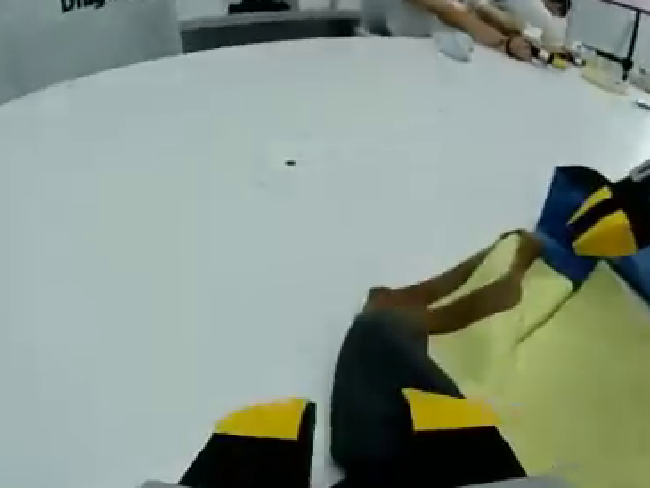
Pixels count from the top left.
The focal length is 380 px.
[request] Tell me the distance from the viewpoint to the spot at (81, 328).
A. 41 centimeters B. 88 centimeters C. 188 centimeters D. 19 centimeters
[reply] D.
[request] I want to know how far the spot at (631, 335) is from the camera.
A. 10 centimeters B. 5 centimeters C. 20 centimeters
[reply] C.
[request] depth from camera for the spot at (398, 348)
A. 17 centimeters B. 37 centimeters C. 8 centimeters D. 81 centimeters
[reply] A.
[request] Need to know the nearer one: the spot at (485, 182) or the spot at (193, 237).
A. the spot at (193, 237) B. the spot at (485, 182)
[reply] A.
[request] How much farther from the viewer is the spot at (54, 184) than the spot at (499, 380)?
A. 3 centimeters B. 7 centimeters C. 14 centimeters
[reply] C.
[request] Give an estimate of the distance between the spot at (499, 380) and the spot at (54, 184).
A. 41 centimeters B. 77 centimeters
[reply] A.
